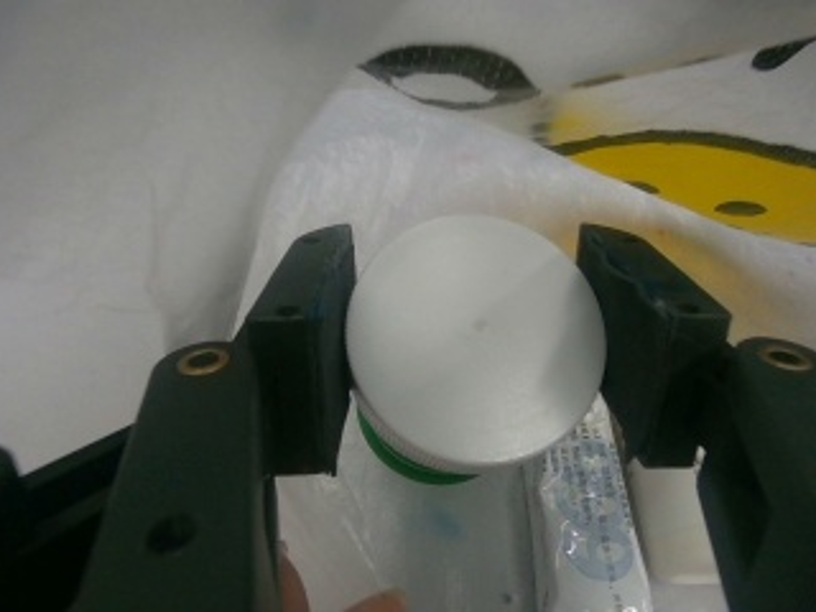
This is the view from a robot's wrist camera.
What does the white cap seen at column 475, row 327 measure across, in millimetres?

Around 43 mm across.

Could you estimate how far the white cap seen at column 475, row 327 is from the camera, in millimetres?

It's about 94 mm away.

